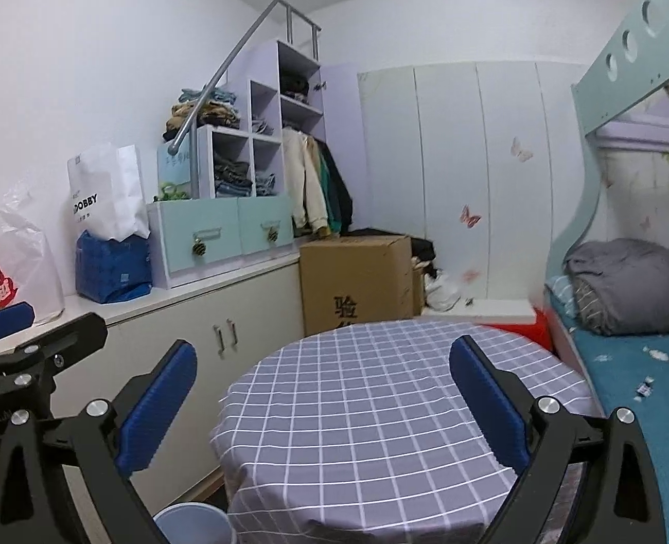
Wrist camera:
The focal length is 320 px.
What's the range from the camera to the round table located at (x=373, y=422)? 39.7 cm
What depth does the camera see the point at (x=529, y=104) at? 141.9 cm
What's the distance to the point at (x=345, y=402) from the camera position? 45.2 cm
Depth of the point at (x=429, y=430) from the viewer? 36.6 cm
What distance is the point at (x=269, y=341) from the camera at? 130.4 cm
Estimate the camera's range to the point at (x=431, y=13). 151.1 cm
